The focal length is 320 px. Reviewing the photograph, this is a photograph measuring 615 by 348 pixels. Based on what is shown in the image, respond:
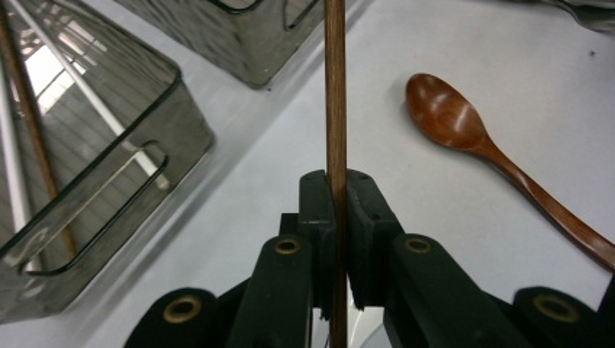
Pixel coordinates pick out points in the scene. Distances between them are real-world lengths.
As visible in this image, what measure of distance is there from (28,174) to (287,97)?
0.615ft

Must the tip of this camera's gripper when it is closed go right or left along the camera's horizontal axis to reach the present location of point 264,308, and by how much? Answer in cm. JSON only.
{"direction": "left", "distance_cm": 1.7}

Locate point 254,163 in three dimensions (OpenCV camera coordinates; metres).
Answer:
(-0.037, -0.008, 0.221)

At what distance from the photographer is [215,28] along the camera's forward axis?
0.191 m

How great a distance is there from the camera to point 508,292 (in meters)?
0.197

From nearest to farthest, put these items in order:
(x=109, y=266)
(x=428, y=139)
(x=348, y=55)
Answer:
(x=109, y=266) < (x=428, y=139) < (x=348, y=55)

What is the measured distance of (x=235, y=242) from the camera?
20.5cm

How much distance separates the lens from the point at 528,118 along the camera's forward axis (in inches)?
9.15

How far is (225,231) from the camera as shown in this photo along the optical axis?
0.679 ft

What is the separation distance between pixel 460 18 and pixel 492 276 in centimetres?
20.4

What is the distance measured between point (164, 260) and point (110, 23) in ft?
0.460

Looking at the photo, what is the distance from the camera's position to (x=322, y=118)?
231 mm

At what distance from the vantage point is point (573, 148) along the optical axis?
225 millimetres

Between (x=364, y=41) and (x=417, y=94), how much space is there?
7.0 centimetres

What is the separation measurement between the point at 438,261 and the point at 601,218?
22.4 centimetres

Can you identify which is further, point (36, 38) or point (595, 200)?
point (36, 38)

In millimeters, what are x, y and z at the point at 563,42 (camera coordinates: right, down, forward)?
(207, -107, 253)

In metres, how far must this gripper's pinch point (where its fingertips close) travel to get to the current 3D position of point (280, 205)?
0.104

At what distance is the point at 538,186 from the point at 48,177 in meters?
0.329

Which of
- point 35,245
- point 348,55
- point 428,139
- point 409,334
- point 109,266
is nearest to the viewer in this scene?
point 409,334

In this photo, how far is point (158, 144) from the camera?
0.549 ft

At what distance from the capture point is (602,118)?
233 millimetres

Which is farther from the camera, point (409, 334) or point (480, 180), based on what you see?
point (480, 180)

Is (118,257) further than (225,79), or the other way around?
(225,79)

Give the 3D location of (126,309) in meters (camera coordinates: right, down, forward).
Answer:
(-0.111, 0.083, 0.192)

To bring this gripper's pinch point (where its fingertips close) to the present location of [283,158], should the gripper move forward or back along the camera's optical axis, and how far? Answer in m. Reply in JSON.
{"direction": "forward", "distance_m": 0.109}

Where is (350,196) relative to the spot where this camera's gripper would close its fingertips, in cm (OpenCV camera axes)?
(0.3, -0.1, -2.2)
